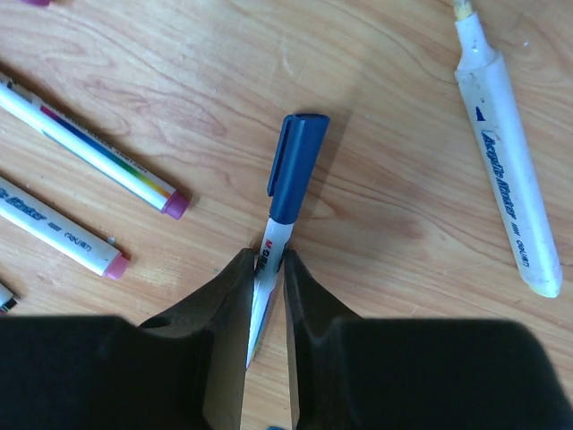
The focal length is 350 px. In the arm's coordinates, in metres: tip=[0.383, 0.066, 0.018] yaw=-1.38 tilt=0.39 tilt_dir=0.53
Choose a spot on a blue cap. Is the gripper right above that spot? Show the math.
Blue cap: pixel (295, 166)
Spot straight below the gripper: (268, 258)
Offset right in the picture ≈ 0.012 m
Offset up in the picture ≈ 0.047 m
Picture right, in the arm's axes = (cos(yaw), sin(yaw)) = (cos(-1.38), sin(-1.38)) = (0.190, -0.982)
Picture up, in the arm's axes = (-sin(yaw), cos(yaw)) = (0.982, 0.190)
Move = offset right × picture right + offset up × picture up = 0.012 × (0.190, -0.982) + 0.047 × (0.982, 0.190) = (0.048, -0.003) m
Goal = tip + move = (0.383, 0.066) + (0.048, -0.003) = (0.431, 0.063) m
Distance to move = √(0.048² + (-0.003)²) = 0.048 m
Lined up (within 0.02 m)? 0.048 ≥ 0.02, so no
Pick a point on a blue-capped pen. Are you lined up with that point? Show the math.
Blue-capped pen: pixel (273, 237)
Spot straight below the gripper: (268, 258)
Offset right in the picture ≈ 0.003 m
Offset up in the picture ≈ 0.016 m
Picture right, in the arm's axes = (cos(yaw), sin(yaw)) = (cos(-1.38), sin(-1.38)) = (0.190, -0.982)
Picture up, in the arm's axes = (-sin(yaw), cos(yaw)) = (0.982, 0.190)
Move = offset right × picture right + offset up × picture up = 0.003 × (0.190, -0.982) + 0.016 × (0.982, 0.190) = (0.016, 0.000) m
Goal = tip + move = (0.383, 0.066) + (0.016, 0.000) = (0.399, 0.066) m
Distance to move = √(0.016² + 0.000²) = 0.016 m
Lined up (within 0.02 m)? 0.016 < 0.02, so yes
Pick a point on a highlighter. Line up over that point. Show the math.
Highlighter: pixel (510, 178)
Spot straight below the gripper: (268, 258)
Offset right in the picture ≈ 0.080 m
Offset up in the picture ≈ 0.047 m
Picture right, in the arm's axes = (cos(yaw), sin(yaw)) = (cos(-1.38), sin(-1.38)) = (0.190, -0.982)
Picture up, in the arm's axes = (-sin(yaw), cos(yaw)) = (0.982, 0.190)
Move = offset right × picture right + offset up × picture up = 0.080 × (0.190, -0.982) + 0.047 × (0.982, 0.190) = (0.061, -0.070) m
Goal = tip + move = (0.383, 0.066) + (0.061, -0.070) = (0.444, -0.004) m
Distance to move = √(0.061² + (-0.070)²) = 0.093 m
Lined up already (within 0.02 m)? 0.093 ≥ 0.02, so no
